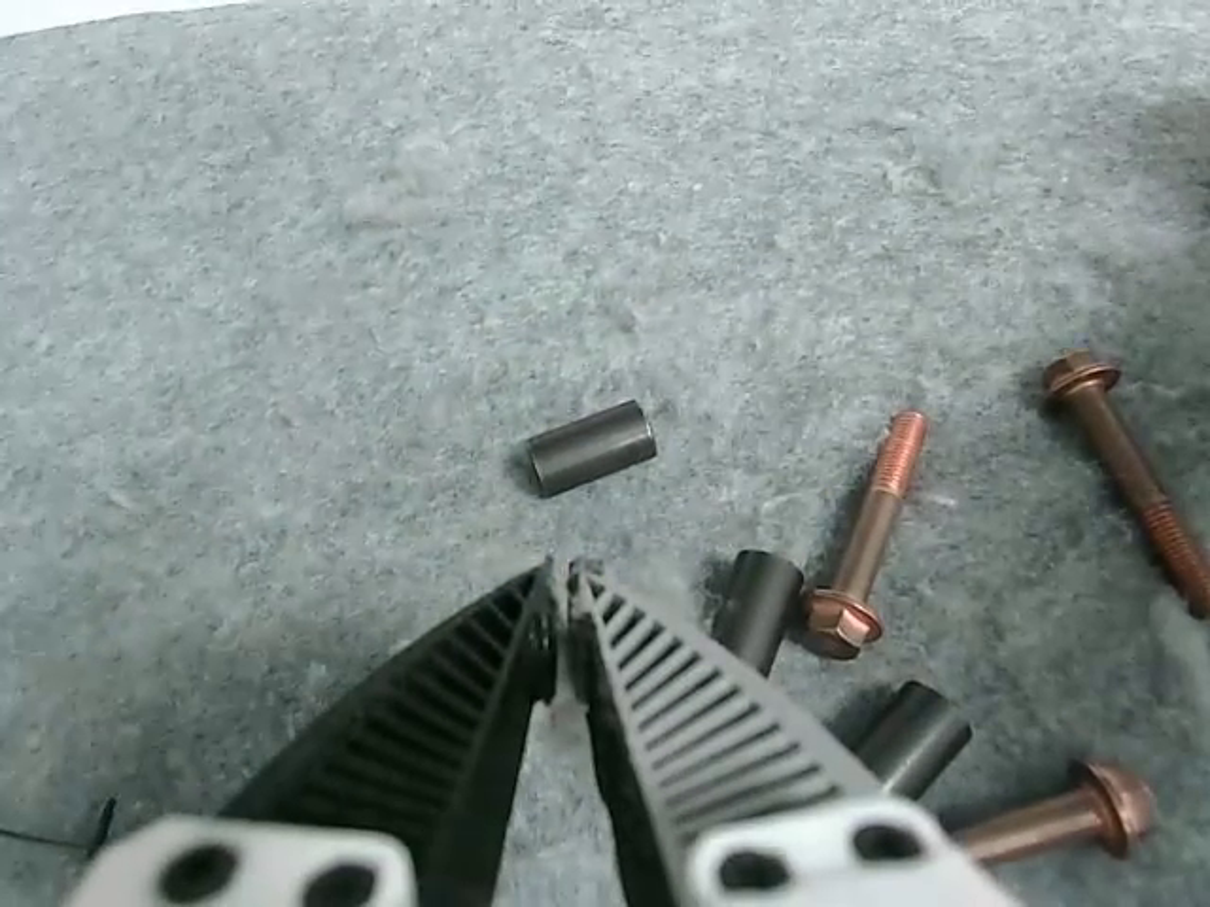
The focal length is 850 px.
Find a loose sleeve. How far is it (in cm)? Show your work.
Location: (590, 448)
Edges: (531, 470), (650, 425)
Apparent size = √((650 − 531)² + (470 − 425)²) = 127 px
True size ≈ 3.4 cm
Distance from the camera = focal length × true size ÷ apparent size = 850 × 3.4 ÷ 127 = 22.8 cm
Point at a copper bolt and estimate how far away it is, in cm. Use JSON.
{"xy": [872, 509], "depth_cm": 21.7}
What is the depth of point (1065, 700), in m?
0.194
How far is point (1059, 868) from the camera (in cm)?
17.7
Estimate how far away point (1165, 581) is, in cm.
20.6
